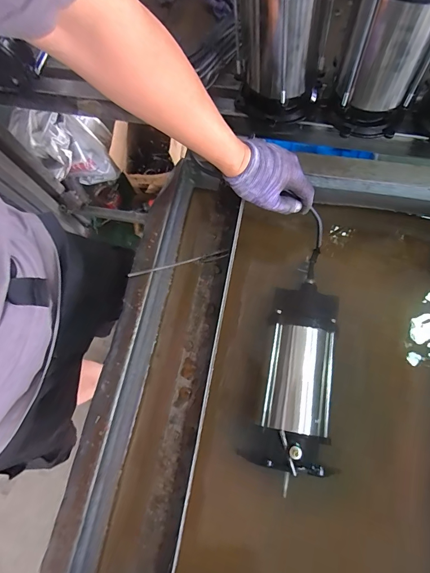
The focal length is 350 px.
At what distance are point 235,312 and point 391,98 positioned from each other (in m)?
0.46

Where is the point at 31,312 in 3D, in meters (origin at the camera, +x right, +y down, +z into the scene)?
(-0.208, 0.026, 0.435)

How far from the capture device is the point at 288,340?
1.910 feet

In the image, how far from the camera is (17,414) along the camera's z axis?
0.48 m

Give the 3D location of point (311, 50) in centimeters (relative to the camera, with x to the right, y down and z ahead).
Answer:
(15.0, -36.8, 49.5)

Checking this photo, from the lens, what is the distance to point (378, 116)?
51.4cm

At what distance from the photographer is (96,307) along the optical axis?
0.62 metres

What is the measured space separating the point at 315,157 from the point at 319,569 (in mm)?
619

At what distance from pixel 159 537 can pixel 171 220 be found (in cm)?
42.6

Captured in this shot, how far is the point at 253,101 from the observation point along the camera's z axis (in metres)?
0.56

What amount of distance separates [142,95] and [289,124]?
1.085ft

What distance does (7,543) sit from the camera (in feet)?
4.06

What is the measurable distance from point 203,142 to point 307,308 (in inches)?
12.85

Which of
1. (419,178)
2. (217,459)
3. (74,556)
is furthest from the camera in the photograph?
(217,459)

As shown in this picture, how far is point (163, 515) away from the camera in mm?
448

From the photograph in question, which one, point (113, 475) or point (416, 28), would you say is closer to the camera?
point (416, 28)

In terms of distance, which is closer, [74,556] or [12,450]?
[74,556]

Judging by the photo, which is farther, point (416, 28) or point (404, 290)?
point (404, 290)

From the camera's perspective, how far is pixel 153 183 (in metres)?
1.43

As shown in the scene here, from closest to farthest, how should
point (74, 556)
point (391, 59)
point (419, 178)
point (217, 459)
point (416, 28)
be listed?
point (416, 28), point (391, 59), point (74, 556), point (419, 178), point (217, 459)

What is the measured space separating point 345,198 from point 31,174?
3.371ft

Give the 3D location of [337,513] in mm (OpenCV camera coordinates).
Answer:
(186, 333, 532)

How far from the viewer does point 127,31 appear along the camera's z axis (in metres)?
0.28
